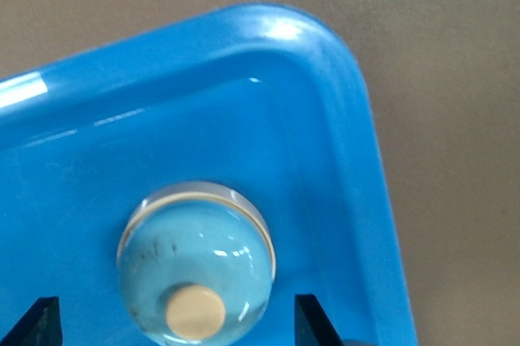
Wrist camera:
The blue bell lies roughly 4 centimeters from the fingertips.
